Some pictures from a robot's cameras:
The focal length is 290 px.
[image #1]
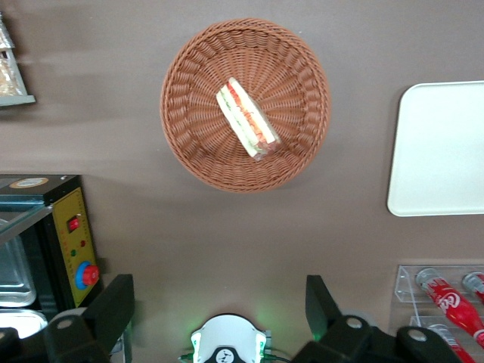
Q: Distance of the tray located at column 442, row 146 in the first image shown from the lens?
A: approximately 571 mm
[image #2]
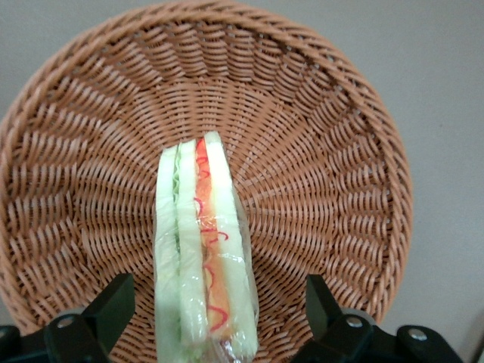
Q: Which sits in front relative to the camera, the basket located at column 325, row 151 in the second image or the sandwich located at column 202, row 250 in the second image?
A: the sandwich
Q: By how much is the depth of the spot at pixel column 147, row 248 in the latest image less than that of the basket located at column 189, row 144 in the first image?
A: 313 mm
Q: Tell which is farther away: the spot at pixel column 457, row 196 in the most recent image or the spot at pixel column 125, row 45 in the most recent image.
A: the spot at pixel column 457, row 196 in the most recent image
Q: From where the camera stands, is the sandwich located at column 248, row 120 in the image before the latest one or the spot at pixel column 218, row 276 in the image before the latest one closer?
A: the sandwich located at column 248, row 120 in the image before the latest one
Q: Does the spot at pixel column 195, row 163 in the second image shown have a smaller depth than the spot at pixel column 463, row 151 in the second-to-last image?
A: yep
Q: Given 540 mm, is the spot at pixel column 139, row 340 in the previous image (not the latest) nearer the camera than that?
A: nope
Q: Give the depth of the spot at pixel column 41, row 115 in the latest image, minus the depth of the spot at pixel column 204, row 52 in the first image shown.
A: -301 mm
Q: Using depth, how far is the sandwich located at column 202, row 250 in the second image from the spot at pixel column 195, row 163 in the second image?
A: approximately 57 mm
